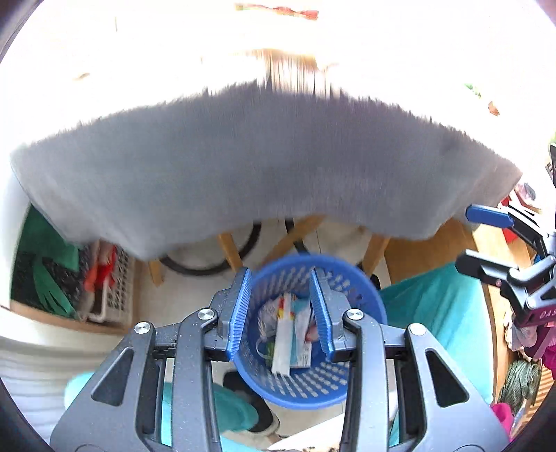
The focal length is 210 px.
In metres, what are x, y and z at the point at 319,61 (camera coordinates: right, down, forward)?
(0.025, -0.096, 0.103)

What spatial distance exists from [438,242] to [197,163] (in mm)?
693

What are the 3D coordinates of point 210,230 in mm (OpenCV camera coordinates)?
(-85, 13, 256)

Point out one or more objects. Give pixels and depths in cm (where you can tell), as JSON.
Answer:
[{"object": "grey fuzzy cloth", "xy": [264, 163], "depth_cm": 17.6}, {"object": "dark curved hoop", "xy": [212, 264]}, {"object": "white lattice crate", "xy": [118, 296], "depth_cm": 44.7}]

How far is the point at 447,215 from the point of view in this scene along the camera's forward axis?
0.273m

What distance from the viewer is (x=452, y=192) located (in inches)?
8.75

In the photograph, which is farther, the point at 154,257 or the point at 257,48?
the point at 154,257

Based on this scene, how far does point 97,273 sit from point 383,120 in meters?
0.601

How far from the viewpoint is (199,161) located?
0.154 m

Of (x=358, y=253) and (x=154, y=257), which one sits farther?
(x=358, y=253)

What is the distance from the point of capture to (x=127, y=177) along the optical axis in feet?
0.485

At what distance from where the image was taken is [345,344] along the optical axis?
60 millimetres

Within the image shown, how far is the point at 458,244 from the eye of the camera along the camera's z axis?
46.0 centimetres

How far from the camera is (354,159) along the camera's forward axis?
184 millimetres

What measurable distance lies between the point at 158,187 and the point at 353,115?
16.9 centimetres

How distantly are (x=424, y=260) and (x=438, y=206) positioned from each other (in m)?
0.457

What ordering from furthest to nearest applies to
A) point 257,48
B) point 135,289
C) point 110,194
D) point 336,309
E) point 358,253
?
1. point 358,253
2. point 135,289
3. point 110,194
4. point 257,48
5. point 336,309

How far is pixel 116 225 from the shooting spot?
0.673 ft
